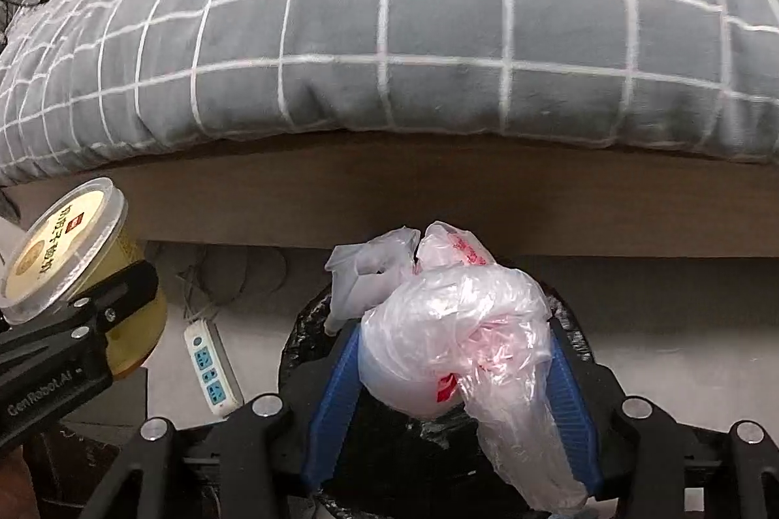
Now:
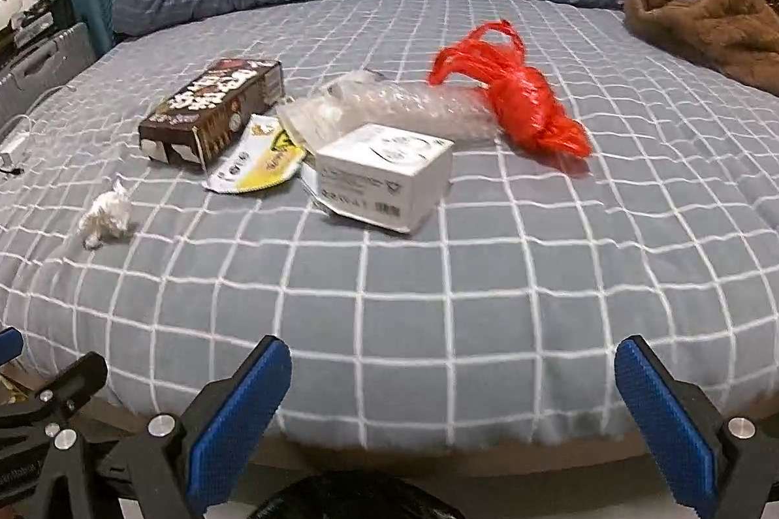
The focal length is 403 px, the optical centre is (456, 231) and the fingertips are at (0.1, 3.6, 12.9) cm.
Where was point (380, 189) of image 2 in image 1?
out of view
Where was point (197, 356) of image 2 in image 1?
[266, 16]
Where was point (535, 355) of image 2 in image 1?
[720, 10]
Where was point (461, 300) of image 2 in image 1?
out of view
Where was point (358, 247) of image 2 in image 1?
out of view
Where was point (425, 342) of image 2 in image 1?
out of view
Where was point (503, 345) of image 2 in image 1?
out of view
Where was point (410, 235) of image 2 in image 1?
out of view
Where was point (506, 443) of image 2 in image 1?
[680, 132]
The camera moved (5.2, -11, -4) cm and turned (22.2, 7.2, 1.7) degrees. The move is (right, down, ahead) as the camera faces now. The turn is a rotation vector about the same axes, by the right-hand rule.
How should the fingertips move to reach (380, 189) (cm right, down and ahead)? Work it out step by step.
In image 1: out of view, so can't triangulate
Depth ~ 23.8 cm
Right of the camera = (x - centre x) * depth / focal length = (380 - 456) * 23.8 / 403 = -4.5 cm
Down from the camera = (y - centre y) * depth / focal length = (189 - 231) * 23.8 / 403 = -2.5 cm
Offset = (right, down, depth) - fingertips = (-4.5, -2.5, 23.8) - (0.1, 3.6, 12.9) = (-4.6, -6.1, 10.9) cm
Would closing now pinch that exact spot? no
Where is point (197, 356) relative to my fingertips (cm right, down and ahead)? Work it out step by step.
In image 1: (266, 16)
Lens distortion: too large to triangulate
Depth ~ 20.3 cm
Right of the camera ~ -16.0 cm
Down from the camera ~ 7.7 cm
Offset = (right, down, depth) - fingertips = (-16.0, 7.7, 20.3) - (0.1, 3.6, 12.9) = (-16.1, 4.1, 7.4) cm
Would closing now pinch that exact spot? no
